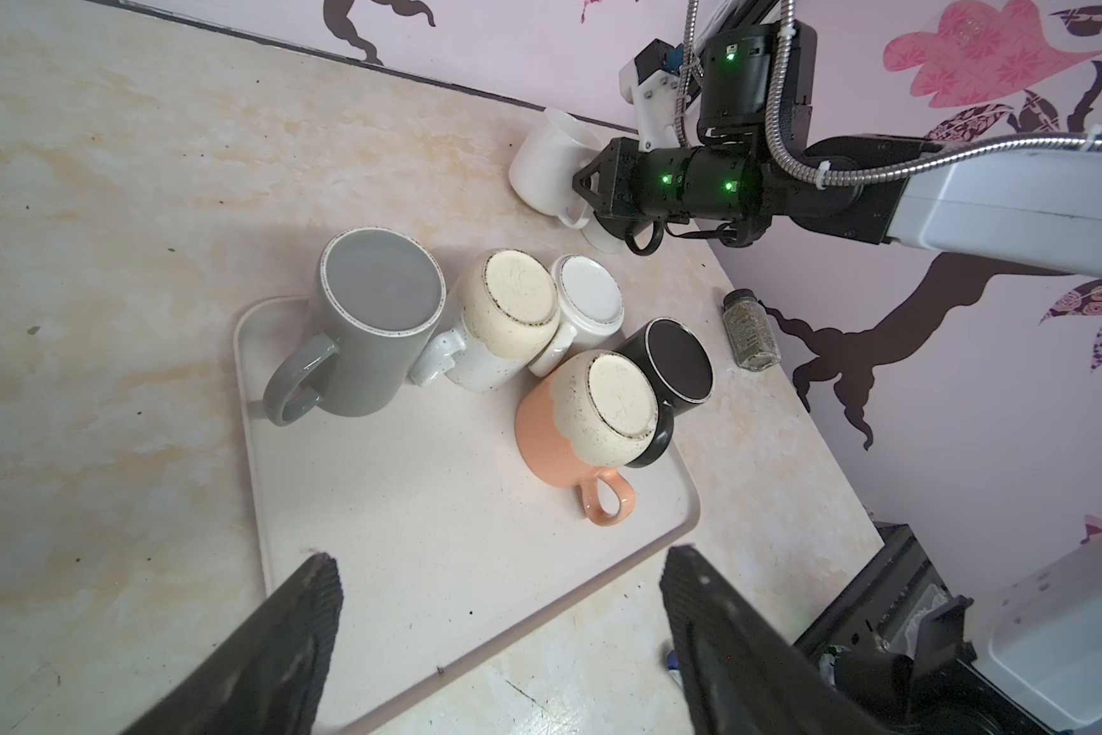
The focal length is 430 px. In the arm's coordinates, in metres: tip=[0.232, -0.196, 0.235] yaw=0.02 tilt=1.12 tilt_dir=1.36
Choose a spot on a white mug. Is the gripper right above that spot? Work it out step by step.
White mug: at (503, 329)
Going straight down, the gripper lands at: (341, 627)
Error right in the image ≈ 0.067 m
Error up in the image ≈ 0.170 m
Image right, in the arm's axes = (cos(yaw), sin(yaw)) = (cos(0.02), sin(0.02)) = (1.000, 0.020)
Image up, in the arm's axes = (-sin(yaw), cos(yaw)) = (-0.020, 1.000)
Move = error right × image right + error up × image up = 0.067 × (1.000, 0.020) + 0.170 × (-0.020, 1.000) = (0.064, 0.171) m
New position = tip + move = (0.232, -0.196) + (0.064, 0.171) = (0.296, -0.025) m
Length of the move = √(0.064² + 0.171²) = 0.183 m
Lined up (within 0.02 m)? 0.183 ≥ 0.02, so no
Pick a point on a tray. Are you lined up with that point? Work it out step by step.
Tray: at (465, 548)
Going straight down, the gripper lands at: (341, 627)
Error right in the image ≈ 0.080 m
Error up in the image ≈ 0.046 m
Image right, in the arm's axes = (cos(yaw), sin(yaw)) = (cos(0.02), sin(0.02)) = (1.000, 0.020)
Image up, in the arm's axes = (-sin(yaw), cos(yaw)) = (-0.020, 1.000)
Move = error right × image right + error up × image up = 0.080 × (1.000, 0.020) + 0.046 × (-0.020, 1.000) = (0.079, 0.048) m
New position = tip + move = (0.232, -0.196) + (0.079, 0.048) = (0.311, -0.148) m
Length of the move = √(0.079² + 0.048²) = 0.092 m
Lined up (within 0.02 m)? 0.092 ≥ 0.02, so no
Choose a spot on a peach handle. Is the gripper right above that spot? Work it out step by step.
Peach handle: at (609, 474)
Going straight down, the gripper lands at: (341, 627)
Error right in the image ≈ 0.181 m
Error up in the image ≈ 0.096 m
Image right, in the arm's axes = (cos(yaw), sin(yaw)) = (cos(0.02), sin(0.02)) = (1.000, 0.020)
Image up, in the arm's axes = (-sin(yaw), cos(yaw)) = (-0.020, 1.000)
Move = error right × image right + error up × image up = 0.181 × (1.000, 0.020) + 0.096 × (-0.020, 1.000) = (0.179, 0.100) m
New position = tip + move = (0.232, -0.196) + (0.179, 0.100) = (0.411, -0.096) m
Length of the move = √(0.179² + 0.100²) = 0.205 m
Lined up (within 0.02 m)? 0.205 ≥ 0.02, so no
